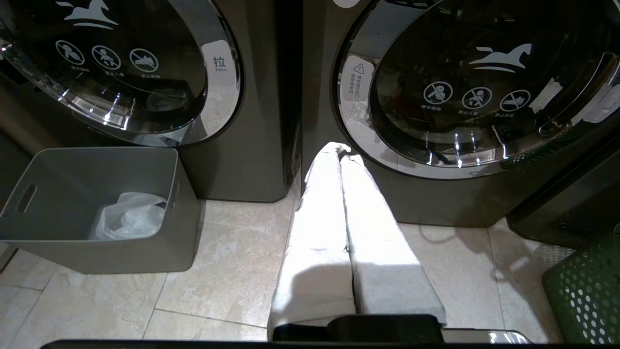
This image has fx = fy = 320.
Along the viewing direction, how far away is the point at (x=271, y=272)?
Answer: Maybe 38.8 inches.
distance from camera to the point at (x=231, y=259)?
Answer: The camera is 39.5 inches from the point at (x=231, y=259).
Range to the point at (x=446, y=130)?
Answer: Approximately 28.1 inches.
Distance from camera to the point at (x=598, y=242): does it exceed 20 inches?
Answer: yes
Out of the point at (x=141, y=293) and the point at (x=350, y=59), which is closer in?
Answer: The point at (x=350, y=59) is closer to the camera.
The point at (x=256, y=234) is how far from the camera?
Answer: I'd say 41.4 inches.
